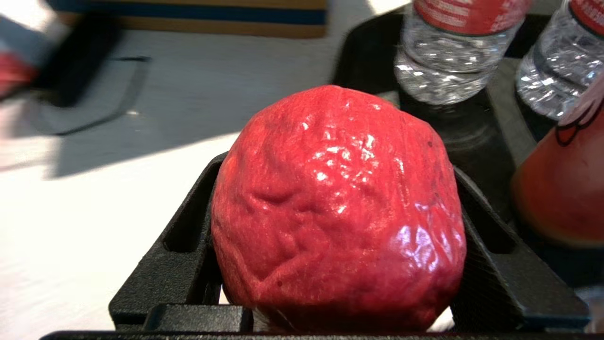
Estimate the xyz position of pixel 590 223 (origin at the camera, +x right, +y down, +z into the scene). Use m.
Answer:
(0.136, 0.025, 0.141)

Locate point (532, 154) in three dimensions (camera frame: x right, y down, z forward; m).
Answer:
(0.128, -0.009, 0.167)

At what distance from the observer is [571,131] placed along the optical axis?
0.440 feet

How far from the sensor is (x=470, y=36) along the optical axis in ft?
0.56

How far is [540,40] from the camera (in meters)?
0.20

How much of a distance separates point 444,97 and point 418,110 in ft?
0.06

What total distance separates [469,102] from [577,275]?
126 mm

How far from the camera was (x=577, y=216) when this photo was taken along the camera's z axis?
0.473 feet

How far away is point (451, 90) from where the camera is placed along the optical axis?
0.21 m

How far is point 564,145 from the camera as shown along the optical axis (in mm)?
139

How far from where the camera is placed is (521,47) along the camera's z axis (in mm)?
239

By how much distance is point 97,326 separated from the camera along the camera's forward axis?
175mm

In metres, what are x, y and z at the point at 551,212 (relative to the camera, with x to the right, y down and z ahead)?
(0.129, 0.022, 0.155)

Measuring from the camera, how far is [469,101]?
0.22m
